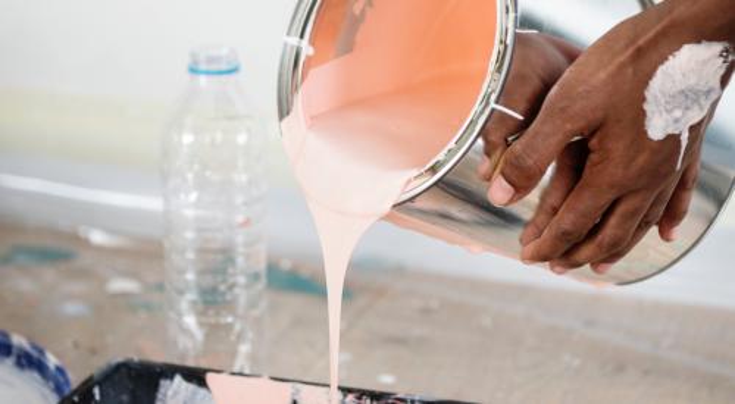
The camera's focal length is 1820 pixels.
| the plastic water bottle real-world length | 0.21 meters |
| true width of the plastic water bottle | 0.07 meters |
